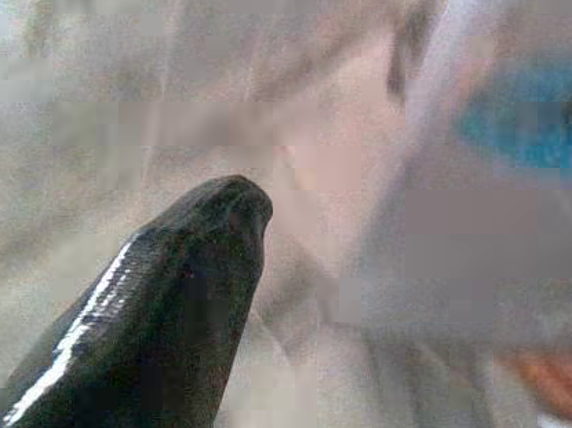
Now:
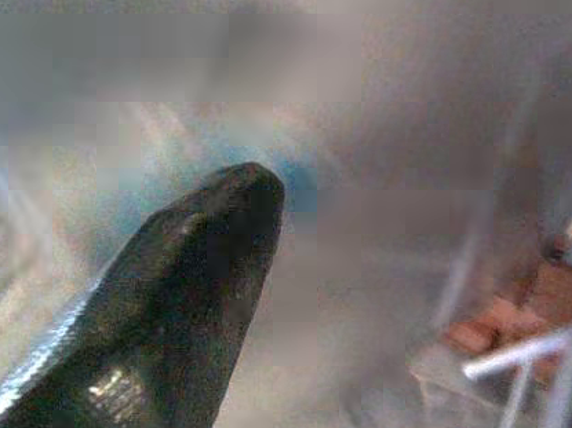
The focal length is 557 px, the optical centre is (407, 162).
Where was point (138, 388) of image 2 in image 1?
on the gripper
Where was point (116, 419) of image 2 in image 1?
on the gripper
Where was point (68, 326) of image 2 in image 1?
on the gripper
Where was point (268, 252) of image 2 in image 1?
on the gripper
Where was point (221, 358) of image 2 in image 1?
on the gripper
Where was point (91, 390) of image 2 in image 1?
on the gripper
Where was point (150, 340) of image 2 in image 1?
on the gripper
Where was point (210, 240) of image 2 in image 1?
on the gripper
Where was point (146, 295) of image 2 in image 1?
on the gripper
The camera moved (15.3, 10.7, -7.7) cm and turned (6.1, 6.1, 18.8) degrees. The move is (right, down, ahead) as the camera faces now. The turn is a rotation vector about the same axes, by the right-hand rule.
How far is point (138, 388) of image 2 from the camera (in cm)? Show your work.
Same point in image 1: it moves with the camera, so can't triangulate
Depth by eye ≈ 5.7 cm
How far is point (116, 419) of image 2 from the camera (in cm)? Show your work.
Same point in image 1: it moves with the camera, so can't triangulate
Depth by eye ≈ 5.5 cm
